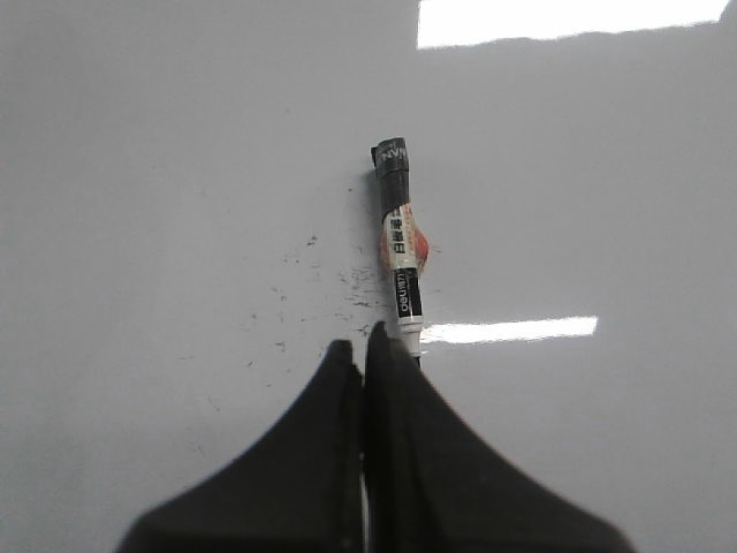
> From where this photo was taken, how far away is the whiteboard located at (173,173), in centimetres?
Approximately 36.5 centimetres
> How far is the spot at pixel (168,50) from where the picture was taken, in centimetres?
Approximately 38.3 centimetres
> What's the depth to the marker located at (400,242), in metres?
Approximately 0.327 metres
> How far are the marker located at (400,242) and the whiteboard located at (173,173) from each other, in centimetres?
Approximately 15.5 centimetres
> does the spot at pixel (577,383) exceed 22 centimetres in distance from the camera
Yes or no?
Yes
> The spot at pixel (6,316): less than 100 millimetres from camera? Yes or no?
No
